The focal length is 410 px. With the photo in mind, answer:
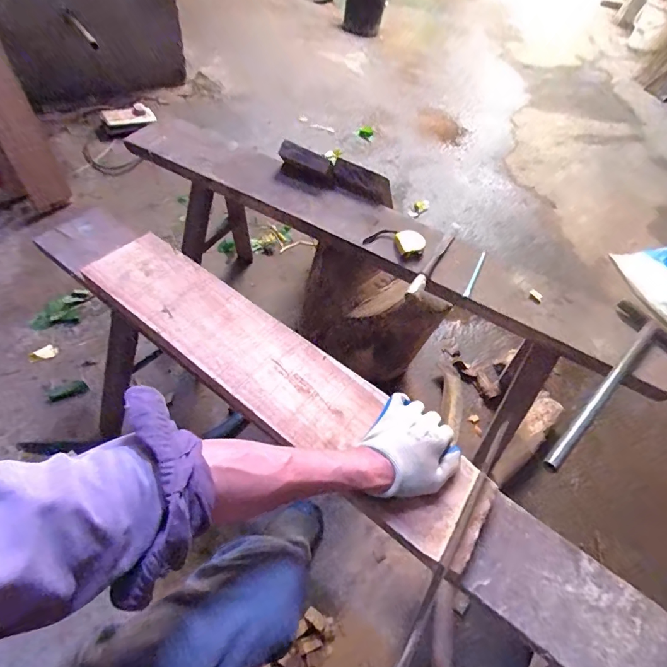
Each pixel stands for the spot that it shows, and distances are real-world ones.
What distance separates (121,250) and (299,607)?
1.947 ft

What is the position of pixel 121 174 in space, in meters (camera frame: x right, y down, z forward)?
(-0.762, -0.572, 1.477)

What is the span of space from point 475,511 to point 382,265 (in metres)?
0.500

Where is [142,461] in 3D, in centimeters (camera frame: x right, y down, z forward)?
(-15.5, 10.4, 33.4)

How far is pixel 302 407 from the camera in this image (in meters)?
0.560

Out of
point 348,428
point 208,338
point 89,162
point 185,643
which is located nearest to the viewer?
point 185,643

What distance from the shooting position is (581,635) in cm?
46.3

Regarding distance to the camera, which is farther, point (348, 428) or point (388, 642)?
point (388, 642)

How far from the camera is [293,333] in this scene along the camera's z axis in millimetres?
632

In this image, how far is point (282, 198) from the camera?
33.81 inches

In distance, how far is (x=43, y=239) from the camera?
0.750m

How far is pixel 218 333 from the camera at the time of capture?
2.023 ft

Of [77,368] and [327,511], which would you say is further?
[77,368]

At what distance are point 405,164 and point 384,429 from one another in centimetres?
172.7

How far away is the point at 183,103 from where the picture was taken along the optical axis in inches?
76.65

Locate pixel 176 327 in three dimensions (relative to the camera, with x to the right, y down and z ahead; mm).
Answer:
(-234, -9, 613)

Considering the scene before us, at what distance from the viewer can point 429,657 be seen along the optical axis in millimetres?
798

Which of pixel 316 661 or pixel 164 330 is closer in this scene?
pixel 164 330

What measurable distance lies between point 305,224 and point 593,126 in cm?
226.4

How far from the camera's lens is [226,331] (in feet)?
2.038

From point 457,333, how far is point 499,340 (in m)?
0.135

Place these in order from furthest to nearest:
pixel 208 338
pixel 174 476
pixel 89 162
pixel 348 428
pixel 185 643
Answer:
pixel 89 162 > pixel 208 338 > pixel 348 428 > pixel 185 643 > pixel 174 476

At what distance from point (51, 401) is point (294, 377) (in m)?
0.840
